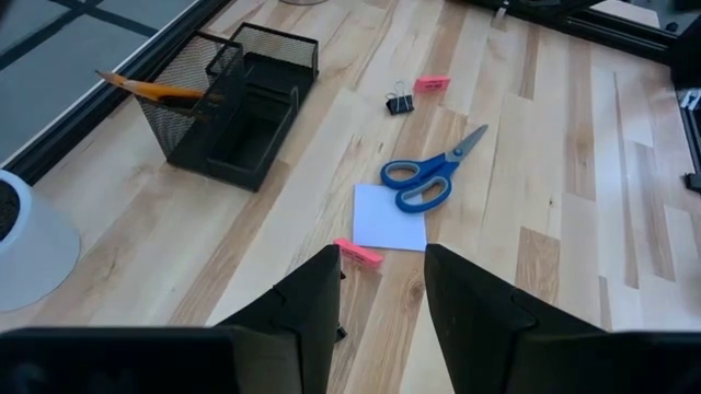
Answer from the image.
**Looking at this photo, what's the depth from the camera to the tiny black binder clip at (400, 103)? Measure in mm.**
466 millimetres

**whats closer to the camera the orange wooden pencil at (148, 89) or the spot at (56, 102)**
the orange wooden pencil at (148, 89)

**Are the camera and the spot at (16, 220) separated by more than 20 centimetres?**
yes

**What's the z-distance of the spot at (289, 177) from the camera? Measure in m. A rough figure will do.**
0.39 metres

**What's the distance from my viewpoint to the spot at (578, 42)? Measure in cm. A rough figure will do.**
63 centimetres

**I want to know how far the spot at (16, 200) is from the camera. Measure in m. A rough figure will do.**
0.27 metres

